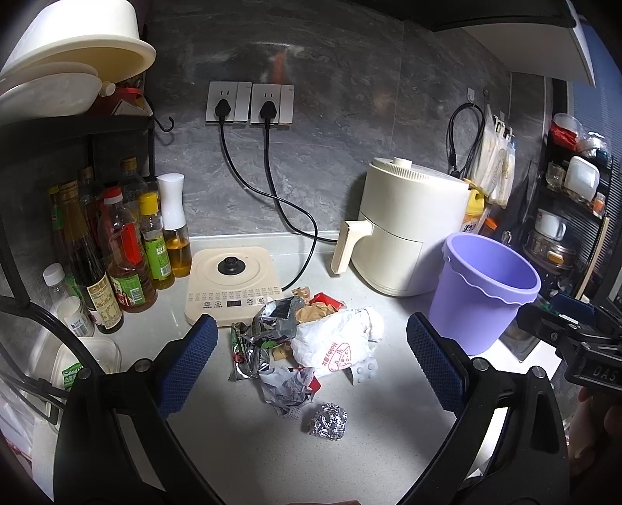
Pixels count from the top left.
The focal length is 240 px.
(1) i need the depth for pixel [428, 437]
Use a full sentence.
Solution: The distance between the lens and pixel [428, 437] is 8.2in.
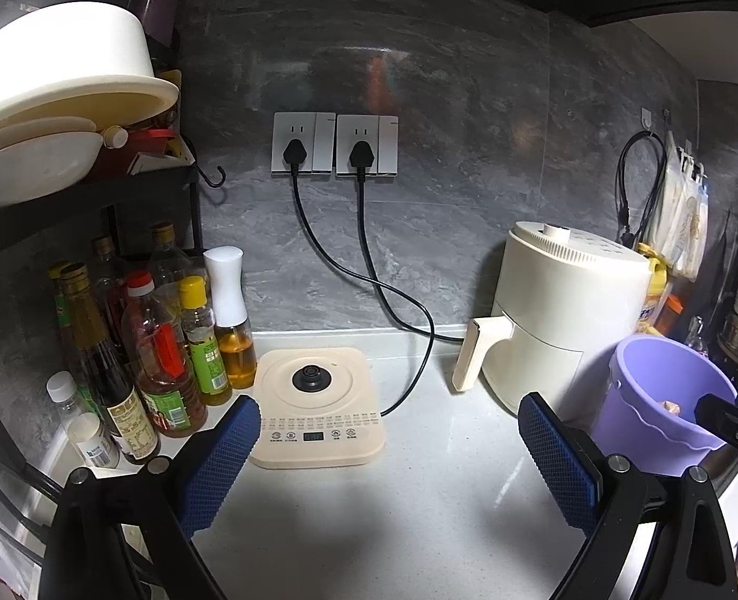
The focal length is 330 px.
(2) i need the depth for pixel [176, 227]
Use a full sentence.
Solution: The distance between the lens and pixel [176, 227] is 16.1in.
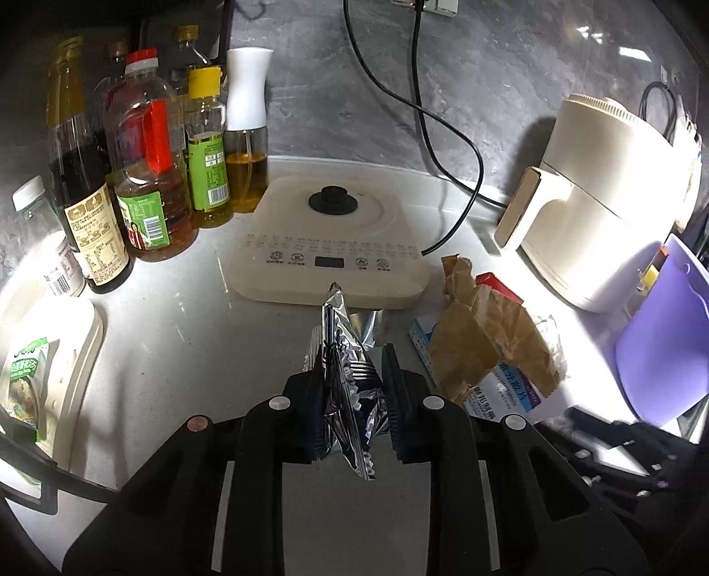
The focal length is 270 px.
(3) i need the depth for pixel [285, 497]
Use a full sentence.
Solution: The distance between the lens and pixel [285, 497] is 4.5in.
